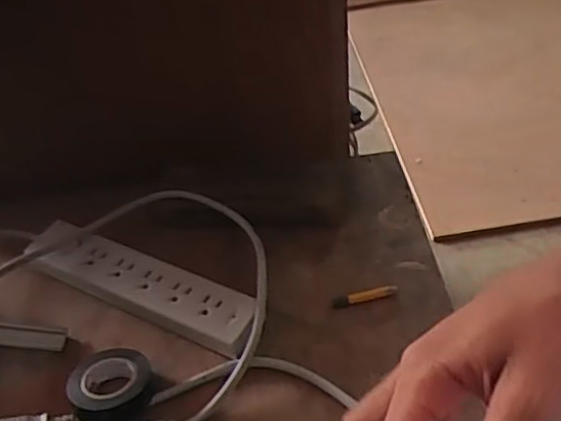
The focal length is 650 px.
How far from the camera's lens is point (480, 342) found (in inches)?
10.86

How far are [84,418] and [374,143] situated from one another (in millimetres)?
1758

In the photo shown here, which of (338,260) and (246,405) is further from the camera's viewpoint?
(338,260)

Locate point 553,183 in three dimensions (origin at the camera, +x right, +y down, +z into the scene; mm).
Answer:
(786, -78, 1864)

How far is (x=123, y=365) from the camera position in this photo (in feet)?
1.751

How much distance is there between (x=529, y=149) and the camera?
1.955 m

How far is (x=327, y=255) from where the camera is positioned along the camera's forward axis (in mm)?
614

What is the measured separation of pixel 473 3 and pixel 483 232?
1.315m

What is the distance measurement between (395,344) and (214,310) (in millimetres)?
153

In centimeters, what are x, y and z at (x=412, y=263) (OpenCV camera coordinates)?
(12.2, 4.9, 60.0)

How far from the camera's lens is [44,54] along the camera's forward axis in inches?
25.40

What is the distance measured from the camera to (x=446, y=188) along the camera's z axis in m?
1.865

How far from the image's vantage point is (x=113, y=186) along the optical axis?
72.9cm

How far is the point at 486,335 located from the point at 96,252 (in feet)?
1.413

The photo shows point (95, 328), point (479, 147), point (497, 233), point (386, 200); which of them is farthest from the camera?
point (479, 147)

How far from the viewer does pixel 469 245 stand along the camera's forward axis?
67.94 inches

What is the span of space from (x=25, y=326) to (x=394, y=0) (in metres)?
2.432

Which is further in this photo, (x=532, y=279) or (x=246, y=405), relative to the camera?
(x=246, y=405)

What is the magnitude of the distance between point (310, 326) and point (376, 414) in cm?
24.5

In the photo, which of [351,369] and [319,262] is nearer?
[351,369]

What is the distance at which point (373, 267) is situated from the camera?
23.59 inches

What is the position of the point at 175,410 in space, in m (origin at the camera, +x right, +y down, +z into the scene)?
(-0.082, 0.157, 0.515)

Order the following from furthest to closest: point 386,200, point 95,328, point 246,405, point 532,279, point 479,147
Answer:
point 479,147 > point 386,200 > point 95,328 > point 246,405 > point 532,279
